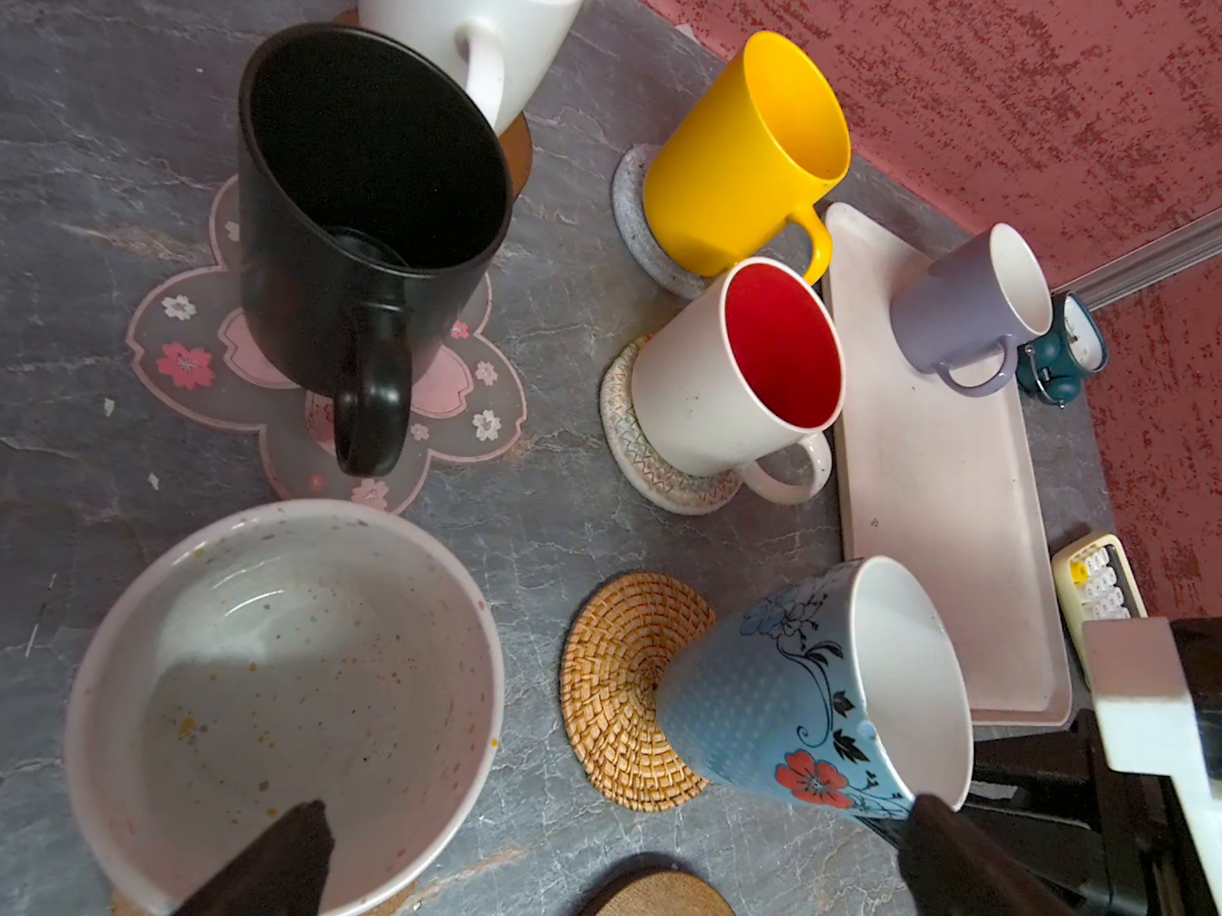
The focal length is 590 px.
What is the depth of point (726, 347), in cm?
25.9
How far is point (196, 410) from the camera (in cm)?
22.2
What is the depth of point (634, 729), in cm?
28.3
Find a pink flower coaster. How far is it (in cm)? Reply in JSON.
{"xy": [204, 368], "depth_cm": 22.7}
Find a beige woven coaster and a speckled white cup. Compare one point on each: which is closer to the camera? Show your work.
Beige woven coaster: pixel (648, 613), depth ~ 30.3 cm
Speckled white cup: pixel (290, 666), depth ~ 21.0 cm
Depths: 21.0 < 30.3
Answer: speckled white cup
